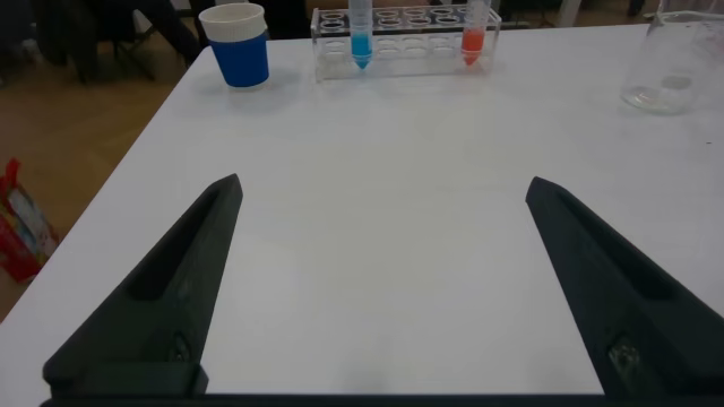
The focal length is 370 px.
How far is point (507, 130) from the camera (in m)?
0.40
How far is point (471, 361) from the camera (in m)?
0.22
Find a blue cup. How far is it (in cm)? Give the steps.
Position in the image: (232, 22)
Endpoints: (213, 49), (265, 41)
Span in pixels = √((265 - 213)² + (49 - 41)²) = 53 px
Actual span ≈ 6.3 cm
Depth = focal length × actual span / span in pixels = 370 × 6.3 / 53 = 44.0 cm
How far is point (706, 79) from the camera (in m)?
0.37
